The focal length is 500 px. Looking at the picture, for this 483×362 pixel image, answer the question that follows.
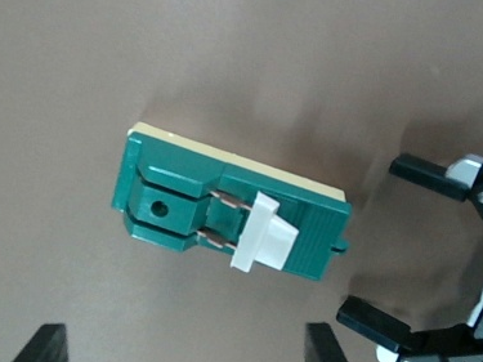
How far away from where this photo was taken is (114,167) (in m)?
0.277

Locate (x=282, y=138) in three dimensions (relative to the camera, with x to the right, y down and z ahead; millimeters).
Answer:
(21, -22, 261)

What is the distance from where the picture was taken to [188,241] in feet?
0.801

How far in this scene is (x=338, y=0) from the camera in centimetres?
23.4

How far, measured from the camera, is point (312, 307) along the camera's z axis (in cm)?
29.8

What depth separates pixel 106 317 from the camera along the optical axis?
0.316 meters

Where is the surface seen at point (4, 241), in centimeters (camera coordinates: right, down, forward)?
(-14.7, 3.8, 30.2)

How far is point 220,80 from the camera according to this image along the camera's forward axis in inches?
9.97

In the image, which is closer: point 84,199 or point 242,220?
point 242,220

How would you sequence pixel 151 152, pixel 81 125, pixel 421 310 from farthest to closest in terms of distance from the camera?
pixel 421 310, pixel 81 125, pixel 151 152

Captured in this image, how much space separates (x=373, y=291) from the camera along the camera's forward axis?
0.290 metres

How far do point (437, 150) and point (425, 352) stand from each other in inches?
4.01

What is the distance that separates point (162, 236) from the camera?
239 mm

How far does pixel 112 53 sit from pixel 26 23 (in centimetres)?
4.8

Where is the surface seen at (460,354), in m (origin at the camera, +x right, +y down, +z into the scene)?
(0.104, 0.083, 0.243)

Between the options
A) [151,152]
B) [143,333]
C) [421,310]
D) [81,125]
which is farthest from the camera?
[143,333]

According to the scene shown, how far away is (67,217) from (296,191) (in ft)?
0.453

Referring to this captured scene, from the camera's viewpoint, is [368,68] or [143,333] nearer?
[368,68]

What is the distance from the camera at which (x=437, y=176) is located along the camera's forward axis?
23.0cm

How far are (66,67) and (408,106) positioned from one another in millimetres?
177

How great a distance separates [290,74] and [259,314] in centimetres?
14.6

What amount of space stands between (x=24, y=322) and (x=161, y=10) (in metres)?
0.222
